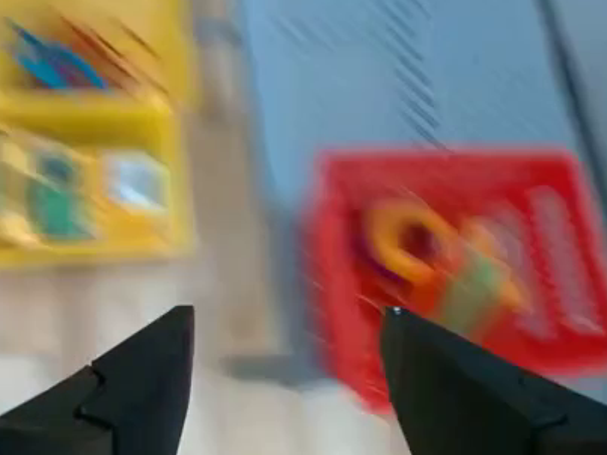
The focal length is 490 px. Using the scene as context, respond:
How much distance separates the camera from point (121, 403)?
0.198ft

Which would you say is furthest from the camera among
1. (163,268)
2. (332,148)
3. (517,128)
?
(517,128)

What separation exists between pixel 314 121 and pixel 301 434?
0.924 ft

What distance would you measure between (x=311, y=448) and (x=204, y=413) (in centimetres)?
9.4

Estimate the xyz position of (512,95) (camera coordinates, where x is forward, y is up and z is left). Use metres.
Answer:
(0.592, 0.149, -0.234)

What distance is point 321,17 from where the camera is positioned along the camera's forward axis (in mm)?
509

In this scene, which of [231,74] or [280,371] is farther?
[231,74]

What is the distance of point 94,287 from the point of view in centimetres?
35.7

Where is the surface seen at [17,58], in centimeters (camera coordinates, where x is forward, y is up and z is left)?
(37.0, 13.7, 23.0)

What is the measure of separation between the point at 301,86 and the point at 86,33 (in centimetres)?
20.1

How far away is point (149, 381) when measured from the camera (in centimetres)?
6.9

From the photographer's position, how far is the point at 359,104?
1.647 feet

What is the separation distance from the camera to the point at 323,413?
40.6 cm

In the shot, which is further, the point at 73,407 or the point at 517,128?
the point at 517,128

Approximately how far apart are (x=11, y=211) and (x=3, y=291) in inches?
2.86

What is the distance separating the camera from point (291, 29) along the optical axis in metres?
0.492

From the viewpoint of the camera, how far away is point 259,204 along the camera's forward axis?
43.1 centimetres

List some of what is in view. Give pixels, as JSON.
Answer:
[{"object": "orange ring", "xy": [407, 240]}, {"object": "red basket", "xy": [542, 270]}]
